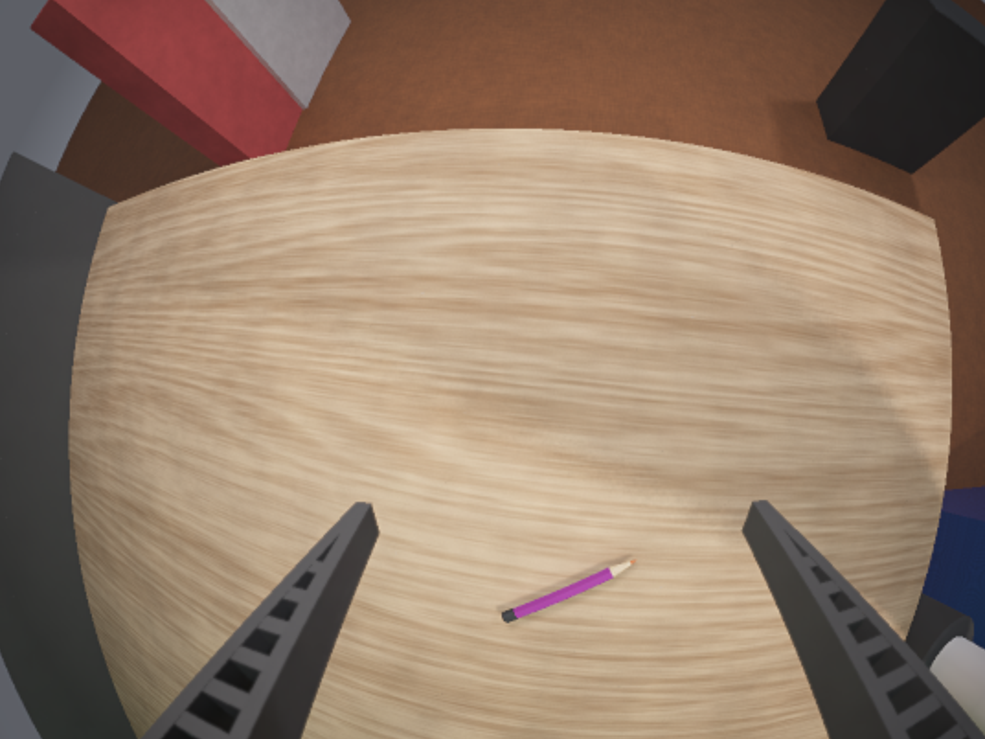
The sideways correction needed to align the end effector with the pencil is 1cm right.
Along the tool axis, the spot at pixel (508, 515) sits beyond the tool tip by 10cm.
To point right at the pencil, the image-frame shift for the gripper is down.
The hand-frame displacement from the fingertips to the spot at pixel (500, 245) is 3cm left, 6cm up and 17cm forward.
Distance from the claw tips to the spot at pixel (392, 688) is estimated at 24cm.
